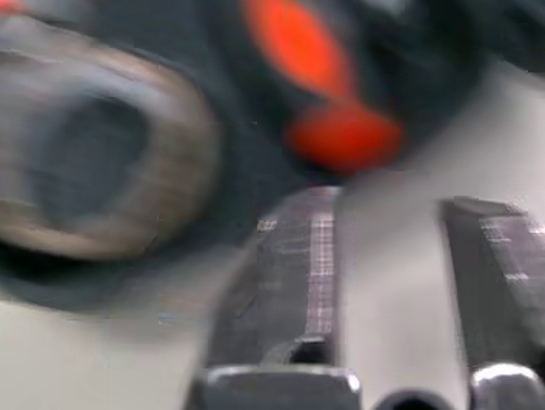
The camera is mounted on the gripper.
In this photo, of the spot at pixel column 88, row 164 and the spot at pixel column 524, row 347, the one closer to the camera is the spot at pixel column 524, row 347.
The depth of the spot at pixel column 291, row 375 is six centimetres.
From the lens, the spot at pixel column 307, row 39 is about fourteen centimetres away.
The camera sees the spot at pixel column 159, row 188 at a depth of thirteen centimetres.
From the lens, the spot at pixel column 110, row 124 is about thirteen centimetres away.
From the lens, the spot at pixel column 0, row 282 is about thirteen centimetres away.
